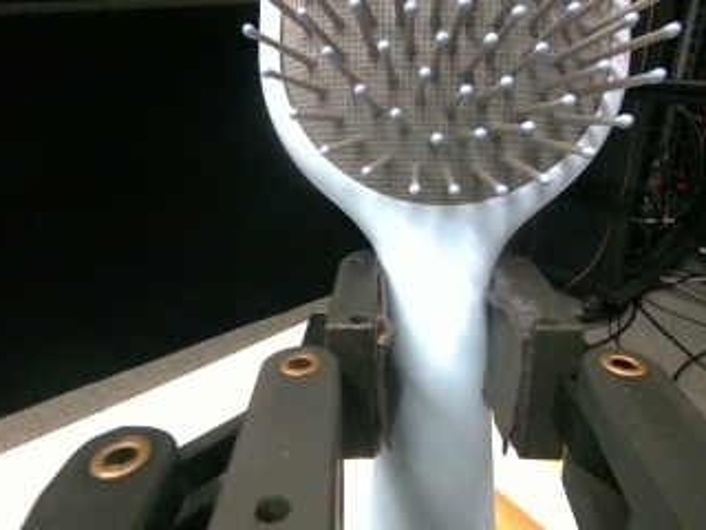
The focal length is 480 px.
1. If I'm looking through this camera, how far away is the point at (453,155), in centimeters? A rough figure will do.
About 8 centimeters from the camera.
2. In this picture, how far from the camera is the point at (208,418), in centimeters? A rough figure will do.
I'd estimate 42 centimeters.
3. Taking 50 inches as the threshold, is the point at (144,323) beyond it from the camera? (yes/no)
No.
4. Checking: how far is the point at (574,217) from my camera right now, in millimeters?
About 1450 millimeters.
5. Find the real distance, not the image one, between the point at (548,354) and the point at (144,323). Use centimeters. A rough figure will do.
Around 60 centimeters, point to point.
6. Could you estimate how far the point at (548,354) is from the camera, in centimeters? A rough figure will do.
It's 7 centimeters away.
